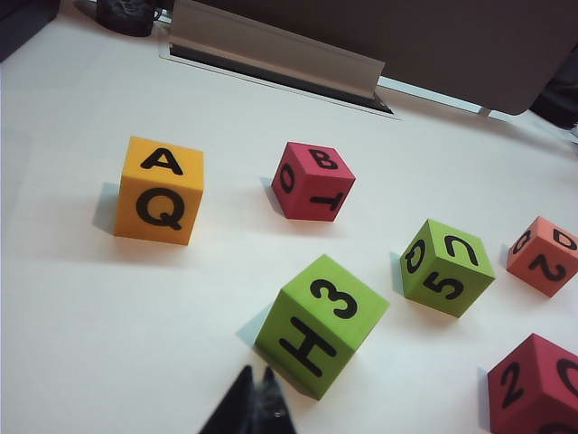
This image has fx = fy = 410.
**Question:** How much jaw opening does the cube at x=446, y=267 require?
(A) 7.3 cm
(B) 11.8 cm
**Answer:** A

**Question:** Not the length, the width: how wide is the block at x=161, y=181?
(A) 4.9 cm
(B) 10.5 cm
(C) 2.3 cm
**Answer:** A

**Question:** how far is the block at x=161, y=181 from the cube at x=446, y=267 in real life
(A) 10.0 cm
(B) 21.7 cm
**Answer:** B

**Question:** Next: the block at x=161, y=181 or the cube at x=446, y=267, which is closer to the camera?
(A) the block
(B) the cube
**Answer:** A

